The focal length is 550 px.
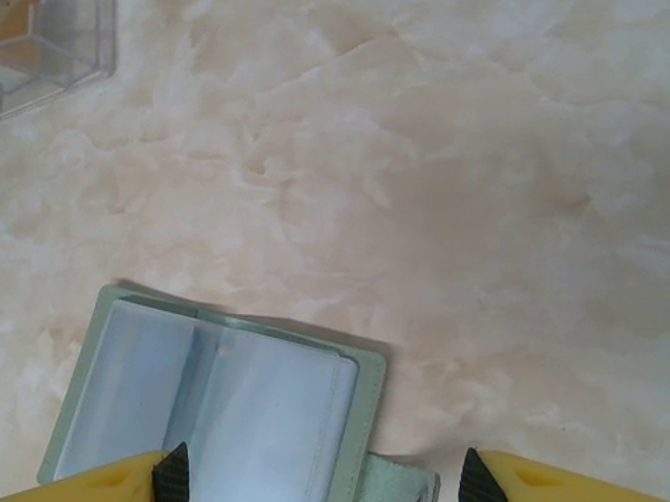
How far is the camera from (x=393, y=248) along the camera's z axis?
9.94 inches

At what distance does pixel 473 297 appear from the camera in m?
0.235

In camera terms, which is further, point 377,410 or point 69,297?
point 69,297

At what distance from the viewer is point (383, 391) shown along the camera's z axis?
0.770 feet

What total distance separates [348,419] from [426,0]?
211 mm

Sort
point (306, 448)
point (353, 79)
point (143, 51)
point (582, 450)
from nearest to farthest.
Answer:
point (582, 450), point (306, 448), point (353, 79), point (143, 51)

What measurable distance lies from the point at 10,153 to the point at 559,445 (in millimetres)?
355

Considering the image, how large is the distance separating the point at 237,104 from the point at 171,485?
251mm

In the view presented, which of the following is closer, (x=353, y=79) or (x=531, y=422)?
(x=531, y=422)

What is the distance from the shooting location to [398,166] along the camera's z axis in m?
0.264

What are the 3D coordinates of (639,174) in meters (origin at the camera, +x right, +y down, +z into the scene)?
(0.125, -0.031, 0.230)

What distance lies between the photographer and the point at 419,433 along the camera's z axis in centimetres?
22.5

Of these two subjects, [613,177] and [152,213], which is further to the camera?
[152,213]

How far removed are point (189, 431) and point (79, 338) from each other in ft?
0.306

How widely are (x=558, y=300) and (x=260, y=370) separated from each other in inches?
5.09

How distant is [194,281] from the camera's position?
11.01 inches

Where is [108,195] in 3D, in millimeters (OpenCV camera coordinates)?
(-130, -32, 314)

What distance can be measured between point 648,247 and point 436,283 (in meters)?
0.084

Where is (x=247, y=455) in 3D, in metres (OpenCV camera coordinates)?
(-0.038, 0.088, 0.233)

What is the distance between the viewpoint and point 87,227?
31.2 centimetres

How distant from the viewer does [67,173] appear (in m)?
0.329

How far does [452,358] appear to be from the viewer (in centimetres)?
23.1

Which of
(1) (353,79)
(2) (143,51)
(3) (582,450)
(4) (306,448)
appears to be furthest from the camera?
(2) (143,51)
